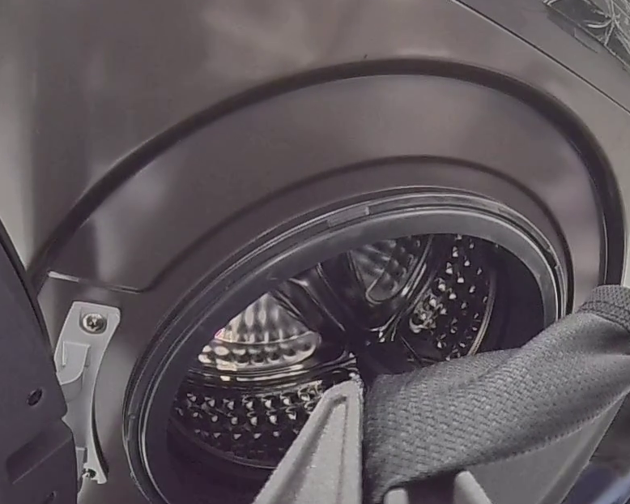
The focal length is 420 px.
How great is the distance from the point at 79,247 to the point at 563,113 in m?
0.277

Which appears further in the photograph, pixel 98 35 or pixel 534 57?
pixel 534 57

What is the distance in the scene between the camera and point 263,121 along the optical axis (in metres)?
0.179

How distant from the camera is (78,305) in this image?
0.191 meters

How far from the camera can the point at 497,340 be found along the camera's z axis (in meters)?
0.386

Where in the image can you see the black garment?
(493, 397)

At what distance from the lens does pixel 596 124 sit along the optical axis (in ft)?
0.766

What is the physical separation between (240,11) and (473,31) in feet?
0.378

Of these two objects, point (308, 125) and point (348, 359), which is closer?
point (308, 125)

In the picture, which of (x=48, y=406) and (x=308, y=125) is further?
(x=308, y=125)

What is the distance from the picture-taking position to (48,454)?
0.501 feet

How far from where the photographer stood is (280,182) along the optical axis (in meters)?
0.197

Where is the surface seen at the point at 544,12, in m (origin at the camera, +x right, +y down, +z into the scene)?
(0.124, -0.127, 0.182)

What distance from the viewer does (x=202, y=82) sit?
16.0 centimetres

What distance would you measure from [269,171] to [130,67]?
0.076 metres

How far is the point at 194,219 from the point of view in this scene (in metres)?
0.193

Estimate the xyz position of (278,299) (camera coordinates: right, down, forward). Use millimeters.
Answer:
(-51, 66, 590)

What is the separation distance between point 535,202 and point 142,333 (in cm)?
25.1
